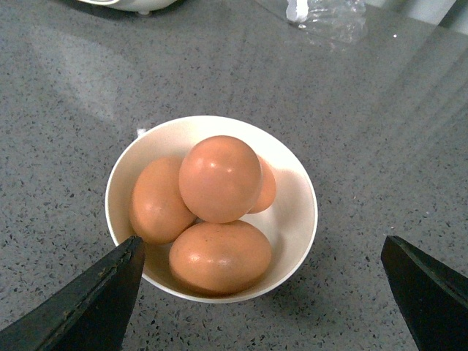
The fingertips will meet the egg located at (216, 259) after a gripper-frame move of 1.7 cm left, 3.5 cm down and 2.8 cm forward.
The remaining forward travel before the fingers are even with the white bowl located at (288, 223) is 6.8 cm.
With the gripper as reference, the white bowl located at (288, 223) sits to the right.
